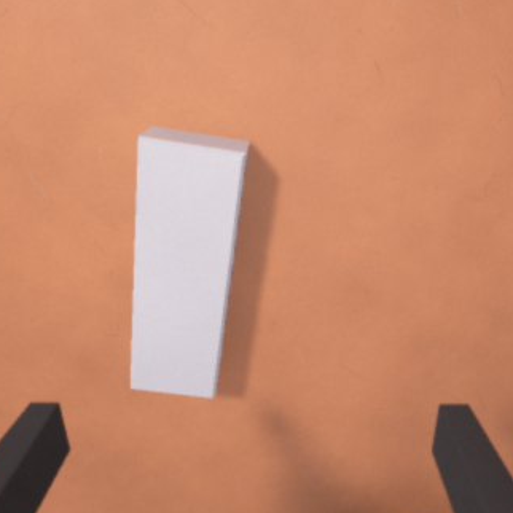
Operator: How far is the block from the fingertips, broken down into sideways, up-down and forward-back?
Robot: To get to the block: 3.2 centimetres left, 1.6 centimetres up and 7.8 centimetres forward.
Operator: How far is the spot at x=459, y=70 from the fingertips, broken down into sideways, up-down and forward-back?
Robot: To get to the spot at x=459, y=70: 7.9 centimetres right, 8.7 centimetres up and 10.1 centimetres forward.
Operator: Question for the scene: gripper goes 5.3 centimetres ahead in its facing direction — is the spot at x=252, y=94 still beyond it? Write 1 for yes and 0 for no.
Robot: 1
Operator: Quick one: in the hand's frame, is the spot at x=252, y=94 up or down from the tool line, and how far?
Robot: You need 7.8 centimetres up.
